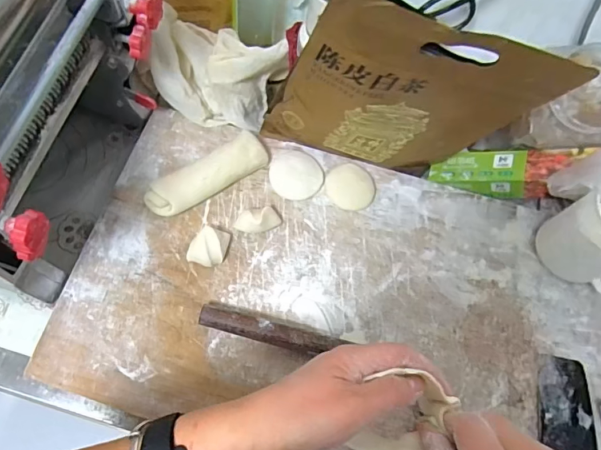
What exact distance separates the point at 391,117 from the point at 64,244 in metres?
0.438

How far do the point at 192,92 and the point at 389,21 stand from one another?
1.006 feet

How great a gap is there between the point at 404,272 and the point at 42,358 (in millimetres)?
436

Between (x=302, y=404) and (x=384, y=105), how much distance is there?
323 millimetres

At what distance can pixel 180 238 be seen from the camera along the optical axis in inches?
21.10

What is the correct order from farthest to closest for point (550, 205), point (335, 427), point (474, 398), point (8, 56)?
point (550, 205)
point (474, 398)
point (8, 56)
point (335, 427)

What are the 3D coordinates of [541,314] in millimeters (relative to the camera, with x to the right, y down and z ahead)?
(282, 109, 549)

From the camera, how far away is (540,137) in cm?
55.6

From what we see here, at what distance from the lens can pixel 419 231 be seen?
22.74 inches

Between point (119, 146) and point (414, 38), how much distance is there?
429 millimetres

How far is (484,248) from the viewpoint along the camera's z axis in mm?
577

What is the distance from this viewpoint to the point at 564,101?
53.3cm

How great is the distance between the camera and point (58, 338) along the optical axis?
0.467m

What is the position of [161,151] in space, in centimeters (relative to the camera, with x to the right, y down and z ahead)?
(-18.8, -9.8, 58.5)

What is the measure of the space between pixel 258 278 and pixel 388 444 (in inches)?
10.88

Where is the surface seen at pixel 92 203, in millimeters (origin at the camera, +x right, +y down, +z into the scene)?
(-285, -29, 577)

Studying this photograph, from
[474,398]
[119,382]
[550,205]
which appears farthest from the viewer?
[550,205]

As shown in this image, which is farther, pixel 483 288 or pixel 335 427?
pixel 483 288

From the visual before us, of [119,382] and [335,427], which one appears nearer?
[335,427]

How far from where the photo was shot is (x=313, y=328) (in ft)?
1.681

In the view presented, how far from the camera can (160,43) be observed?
55.1cm

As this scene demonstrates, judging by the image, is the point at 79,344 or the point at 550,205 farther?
the point at 550,205

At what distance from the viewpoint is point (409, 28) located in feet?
1.230
